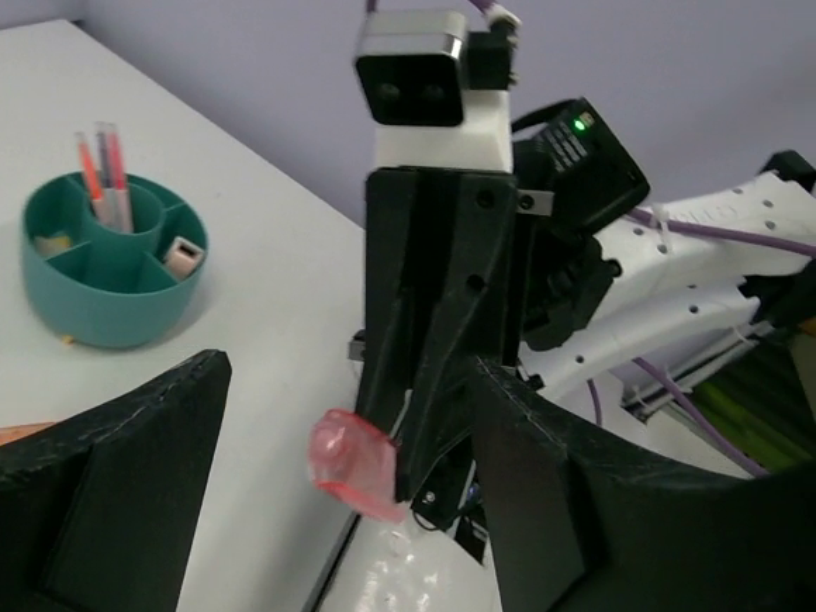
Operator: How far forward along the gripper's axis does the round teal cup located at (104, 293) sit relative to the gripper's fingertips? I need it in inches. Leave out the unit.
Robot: 7.6
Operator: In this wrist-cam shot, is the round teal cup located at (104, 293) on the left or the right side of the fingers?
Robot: left
